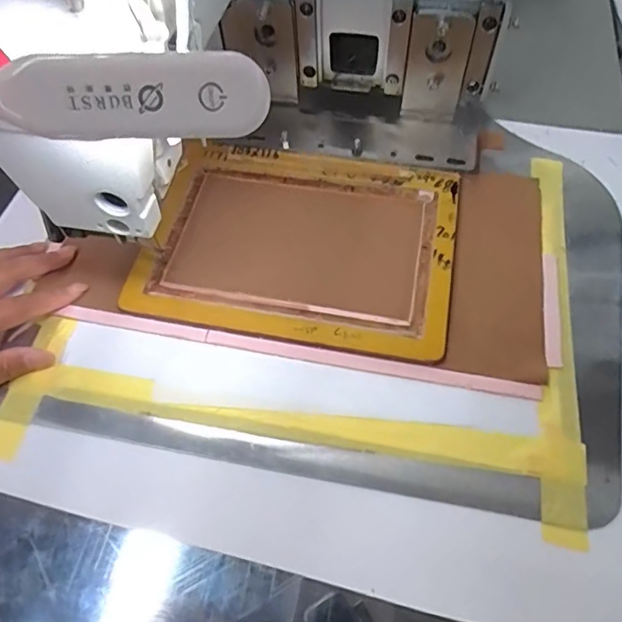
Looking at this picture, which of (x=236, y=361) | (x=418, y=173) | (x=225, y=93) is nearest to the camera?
(x=225, y=93)

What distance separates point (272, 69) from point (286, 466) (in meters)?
0.315

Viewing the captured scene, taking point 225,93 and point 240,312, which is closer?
point 225,93

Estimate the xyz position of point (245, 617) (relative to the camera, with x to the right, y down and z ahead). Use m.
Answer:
(-0.035, 0.163, 0.278)

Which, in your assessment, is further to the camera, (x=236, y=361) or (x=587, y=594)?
(x=236, y=361)

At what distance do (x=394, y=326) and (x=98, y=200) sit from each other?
19.8cm

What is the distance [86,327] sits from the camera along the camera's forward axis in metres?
0.371

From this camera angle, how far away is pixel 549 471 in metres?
0.304

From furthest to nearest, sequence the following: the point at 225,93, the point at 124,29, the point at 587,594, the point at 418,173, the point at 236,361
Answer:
the point at 418,173 > the point at 236,361 > the point at 587,594 > the point at 124,29 > the point at 225,93

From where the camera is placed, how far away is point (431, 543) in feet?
0.954

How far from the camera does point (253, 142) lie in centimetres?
43.3

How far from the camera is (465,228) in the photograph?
395mm

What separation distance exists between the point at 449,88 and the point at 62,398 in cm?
37.1

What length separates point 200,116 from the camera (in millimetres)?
191

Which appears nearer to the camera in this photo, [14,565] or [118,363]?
[14,565]

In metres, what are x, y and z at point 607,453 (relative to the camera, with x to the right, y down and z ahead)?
(0.177, 0.085, 0.311)

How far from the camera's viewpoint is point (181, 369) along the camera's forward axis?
0.354 m

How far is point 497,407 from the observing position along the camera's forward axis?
0.326 meters

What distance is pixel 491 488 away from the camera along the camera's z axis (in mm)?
303

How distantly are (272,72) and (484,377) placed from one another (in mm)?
296

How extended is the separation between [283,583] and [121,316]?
0.206 metres

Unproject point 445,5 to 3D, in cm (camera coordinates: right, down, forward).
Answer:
(9.5, -21.7, 37.1)

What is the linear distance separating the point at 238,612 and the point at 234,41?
1.335 ft
